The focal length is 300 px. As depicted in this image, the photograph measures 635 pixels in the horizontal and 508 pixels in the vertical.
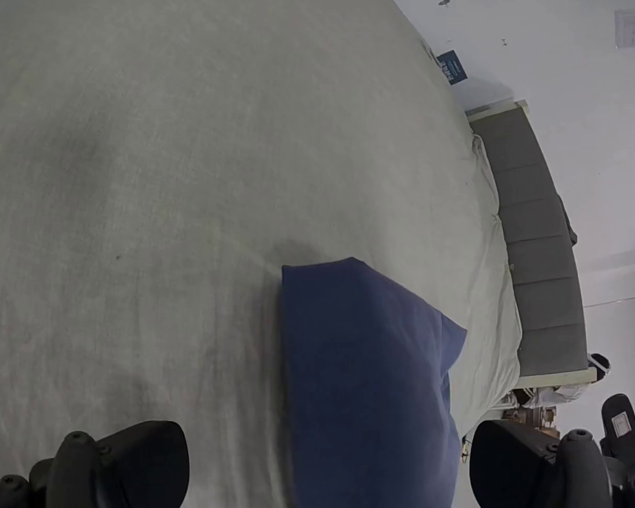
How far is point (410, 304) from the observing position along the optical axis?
0.455 ft

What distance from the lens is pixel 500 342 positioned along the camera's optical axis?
0.675 metres

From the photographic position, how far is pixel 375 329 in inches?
4.94

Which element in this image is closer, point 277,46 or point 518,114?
point 277,46

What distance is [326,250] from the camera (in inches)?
7.35

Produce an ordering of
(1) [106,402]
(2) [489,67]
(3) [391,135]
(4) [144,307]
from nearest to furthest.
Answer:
(1) [106,402] → (4) [144,307] → (3) [391,135] → (2) [489,67]

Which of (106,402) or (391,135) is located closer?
(106,402)

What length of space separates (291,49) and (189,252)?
18.7cm

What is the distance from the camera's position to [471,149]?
0.894 meters

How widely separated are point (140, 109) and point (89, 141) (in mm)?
29

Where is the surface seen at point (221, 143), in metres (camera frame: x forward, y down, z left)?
(0.138, -0.056, 0.048)

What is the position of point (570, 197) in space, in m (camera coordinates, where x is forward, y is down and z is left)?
(1.791, -0.528, -2.037)

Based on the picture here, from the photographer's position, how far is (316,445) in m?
0.112

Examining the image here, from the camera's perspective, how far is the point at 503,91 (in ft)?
3.475

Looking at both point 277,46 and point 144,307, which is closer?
point 144,307

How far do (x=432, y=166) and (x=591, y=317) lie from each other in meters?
4.287

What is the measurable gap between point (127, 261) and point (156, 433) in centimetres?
6.1

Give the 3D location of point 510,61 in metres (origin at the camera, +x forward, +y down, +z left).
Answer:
(0.892, -0.837, -0.784)

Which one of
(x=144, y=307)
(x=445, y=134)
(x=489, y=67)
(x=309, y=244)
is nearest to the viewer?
(x=144, y=307)

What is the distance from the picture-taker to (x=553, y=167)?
151.8 centimetres

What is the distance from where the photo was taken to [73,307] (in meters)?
0.076

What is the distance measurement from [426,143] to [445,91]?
0.588m

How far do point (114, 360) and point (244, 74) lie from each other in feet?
0.545
